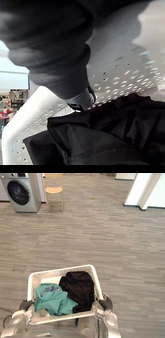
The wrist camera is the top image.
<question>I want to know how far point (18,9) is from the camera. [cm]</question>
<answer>Its depth is about 4 cm.</answer>
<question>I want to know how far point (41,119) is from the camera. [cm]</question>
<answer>Its depth is about 15 cm.</answer>
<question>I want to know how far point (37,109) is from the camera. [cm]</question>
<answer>Its depth is about 12 cm.</answer>
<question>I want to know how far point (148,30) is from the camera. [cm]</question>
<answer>Its depth is about 7 cm.</answer>
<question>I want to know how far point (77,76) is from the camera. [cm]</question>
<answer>Its depth is about 7 cm.</answer>
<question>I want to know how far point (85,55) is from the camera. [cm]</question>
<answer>Its depth is about 6 cm.</answer>
